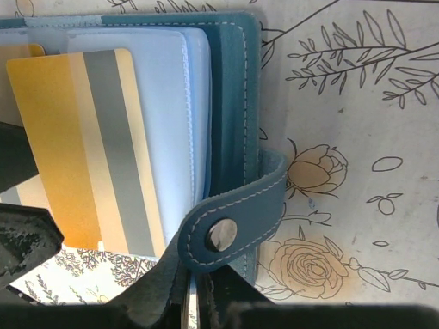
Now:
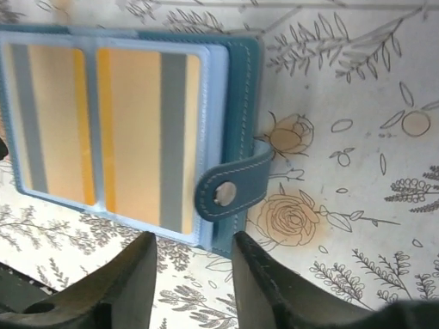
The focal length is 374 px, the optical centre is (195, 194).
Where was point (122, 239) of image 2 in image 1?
[112, 265]
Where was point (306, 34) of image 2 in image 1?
[343, 39]
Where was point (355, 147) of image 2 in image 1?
[403, 192]
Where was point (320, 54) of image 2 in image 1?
[363, 67]
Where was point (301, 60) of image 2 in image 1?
[335, 74]
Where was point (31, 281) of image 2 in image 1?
[20, 294]
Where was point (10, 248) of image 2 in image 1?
out of view
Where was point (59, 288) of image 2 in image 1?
[50, 303]
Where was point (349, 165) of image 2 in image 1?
[394, 214]
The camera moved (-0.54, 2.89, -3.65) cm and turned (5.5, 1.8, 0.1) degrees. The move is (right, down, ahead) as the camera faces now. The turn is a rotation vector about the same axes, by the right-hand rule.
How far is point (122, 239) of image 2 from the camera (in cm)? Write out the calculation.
Match in image 1: (112, 265)
Lens distortion: small
With the camera's turn undone = (112, 265) rotated by (-5.5, -1.8, -0.1) degrees = (98, 304)
Parallax in y = 304 - 239 = 65 px
Pixels from centre = 304 - 194 = 110 px
Depth = (focal length * move down - pixels from centre * move ahead) / parallax = (374 * 2.89 - 110 * (-3.65)) / 65 = (1080.86 - (-401.5)) / 65 = 1482.36 / 65 = 22.8 cm
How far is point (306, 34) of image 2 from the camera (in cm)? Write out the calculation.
Match in image 1: (343, 39)
Lens distortion: small
With the camera's turn undone = (343, 39) rotated by (-5.5, -1.8, -0.1) degrees = (325, 81)
Parallax in y = 81 - 34 = 47 px
Pixels from centre = 81 - 194 = -113 px
Depth = (focal length * move down - pixels from centre * move ahead) / parallax = (374 * 2.89 - (-113) * (-3.65)) / 47 = (1080.86 - 412.45) / 47 = 668.41 / 47 = 14.2 cm
